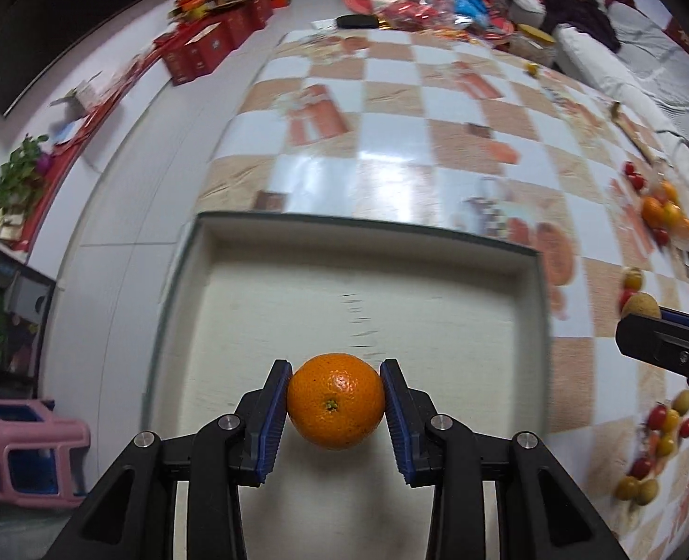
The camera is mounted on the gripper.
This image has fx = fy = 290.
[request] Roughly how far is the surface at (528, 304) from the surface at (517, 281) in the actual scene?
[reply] Approx. 2.1 centimeters
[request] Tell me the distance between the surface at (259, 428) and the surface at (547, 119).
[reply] Approx. 39.1 centimeters
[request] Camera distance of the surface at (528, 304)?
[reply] Approx. 15.0 centimeters
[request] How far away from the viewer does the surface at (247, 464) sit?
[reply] Approx. 6.2 centimeters
